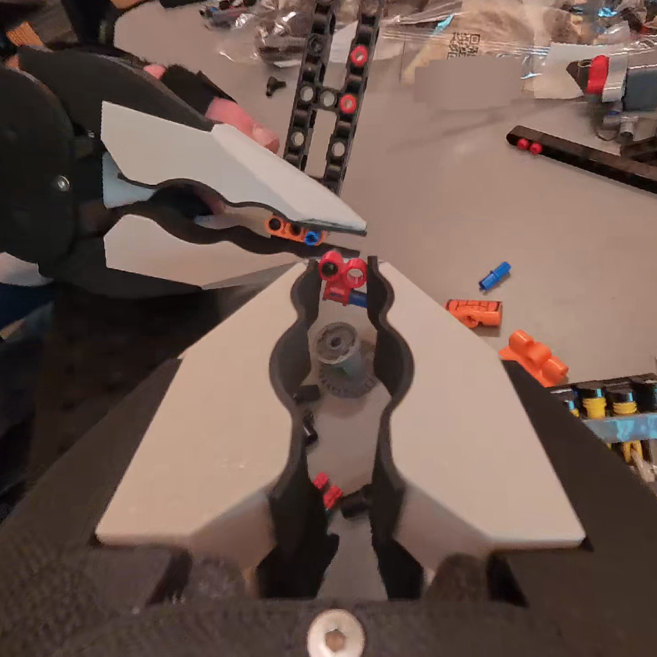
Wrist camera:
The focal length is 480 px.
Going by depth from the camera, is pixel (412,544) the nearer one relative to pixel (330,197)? yep
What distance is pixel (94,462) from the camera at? Its depth is about 7.4cm.
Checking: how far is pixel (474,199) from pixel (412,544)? approx 21.1cm
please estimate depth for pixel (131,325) Roughly 24.8cm from the viewpoint.
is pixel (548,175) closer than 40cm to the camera yep
